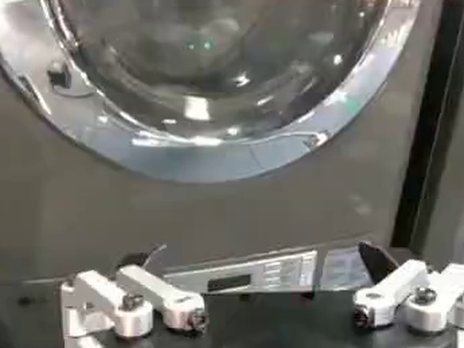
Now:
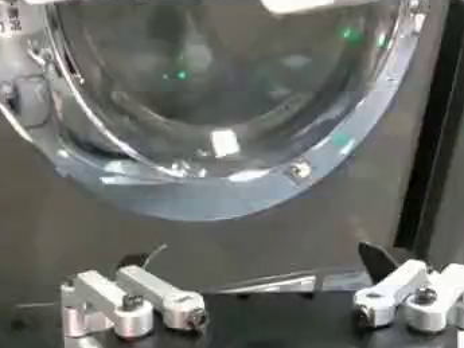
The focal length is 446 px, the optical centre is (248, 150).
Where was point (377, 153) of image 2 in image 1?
[377, 128]
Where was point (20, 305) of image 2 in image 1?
[26, 282]
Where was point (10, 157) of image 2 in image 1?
[10, 136]
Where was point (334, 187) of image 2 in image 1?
[334, 163]
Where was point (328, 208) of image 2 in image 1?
[329, 184]
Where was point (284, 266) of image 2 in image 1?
[286, 242]
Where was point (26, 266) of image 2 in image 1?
[30, 244]
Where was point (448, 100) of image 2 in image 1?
[449, 73]
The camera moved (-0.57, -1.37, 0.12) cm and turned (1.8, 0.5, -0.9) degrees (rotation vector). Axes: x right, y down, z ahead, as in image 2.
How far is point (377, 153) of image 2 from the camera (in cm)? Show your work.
Match in image 1: (377, 128)
Lens distortion: small
With the camera's turn undone = (377, 128) rotated by (-1.8, -0.5, 0.9) degrees = (373, 144)
Disparity in y = 144 − 153 = -9 px, too small to triangulate
Depth by eye ≈ 70.5 cm
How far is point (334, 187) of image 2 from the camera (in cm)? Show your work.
Match in image 1: (334, 163)
Lens distortion: small
With the camera's turn undone = (334, 163) rotated by (-1.8, -0.5, 0.9) degrees = (330, 178)
Disparity in y = 178 − 187 = -9 px, too small to triangulate
Depth by eye ≈ 69.6 cm
